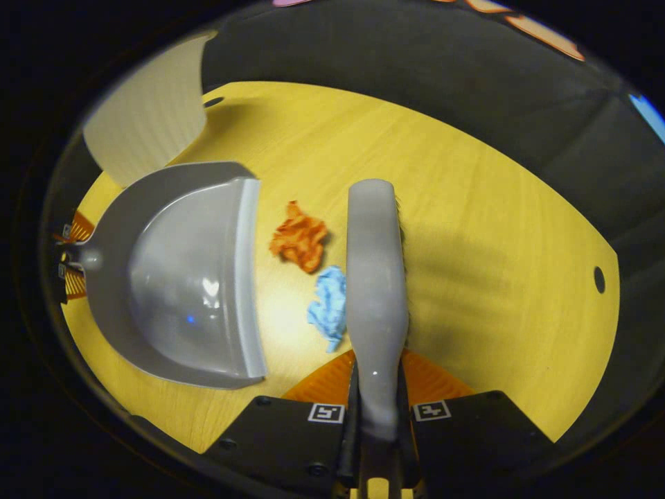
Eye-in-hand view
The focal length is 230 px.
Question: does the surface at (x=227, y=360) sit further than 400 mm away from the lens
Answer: No.

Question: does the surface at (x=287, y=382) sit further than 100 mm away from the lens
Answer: Yes.

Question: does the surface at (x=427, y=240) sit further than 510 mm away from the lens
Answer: No.

